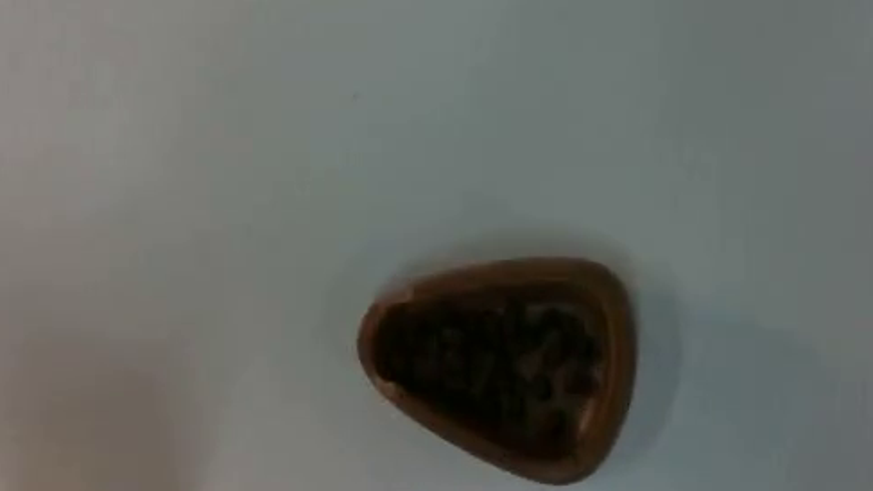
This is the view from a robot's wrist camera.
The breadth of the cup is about 0.092 m.
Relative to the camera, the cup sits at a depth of 0.376 m.
